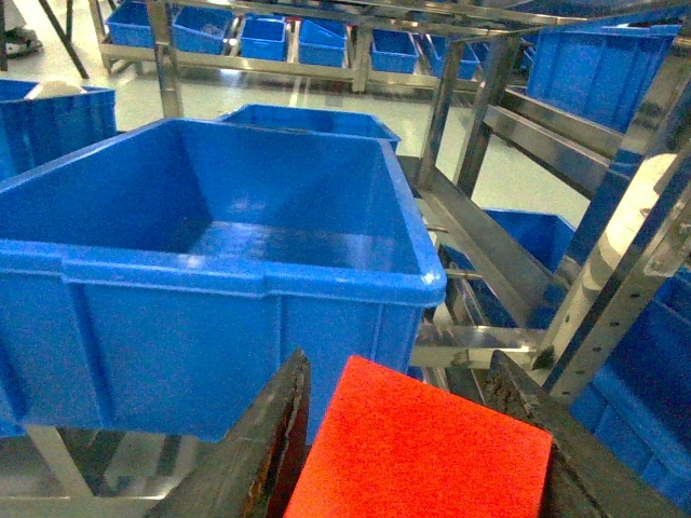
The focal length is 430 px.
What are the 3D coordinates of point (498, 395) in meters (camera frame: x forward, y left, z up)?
(0.082, -0.027, -0.024)

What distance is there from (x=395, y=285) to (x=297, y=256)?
0.41m

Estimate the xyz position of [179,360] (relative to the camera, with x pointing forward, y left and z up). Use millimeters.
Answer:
(311, 125, -65)

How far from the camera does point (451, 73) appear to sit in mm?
993

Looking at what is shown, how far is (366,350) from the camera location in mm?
310

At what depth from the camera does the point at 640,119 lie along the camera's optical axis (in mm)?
400

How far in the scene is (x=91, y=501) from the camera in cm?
74.3

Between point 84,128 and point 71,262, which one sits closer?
point 71,262

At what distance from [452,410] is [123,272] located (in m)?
0.24

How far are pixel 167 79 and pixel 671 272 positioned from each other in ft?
3.29

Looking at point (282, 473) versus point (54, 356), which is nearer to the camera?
point (282, 473)

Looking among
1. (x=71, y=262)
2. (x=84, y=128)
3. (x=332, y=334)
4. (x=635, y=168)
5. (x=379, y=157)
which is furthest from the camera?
(x=84, y=128)

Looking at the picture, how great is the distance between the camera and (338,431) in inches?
2.74

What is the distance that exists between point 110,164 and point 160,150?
14.2 centimetres

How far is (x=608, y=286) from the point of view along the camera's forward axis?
21.19 inches

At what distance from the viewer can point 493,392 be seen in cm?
8.4

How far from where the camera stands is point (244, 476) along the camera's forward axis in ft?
0.20

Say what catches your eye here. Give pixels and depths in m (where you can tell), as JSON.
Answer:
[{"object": "slanted rack post", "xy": [626, 270], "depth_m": 0.513}, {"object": "magnetic block", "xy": [421, 448], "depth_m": 0.065}, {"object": "large deep blue crate", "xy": [216, 248]}]
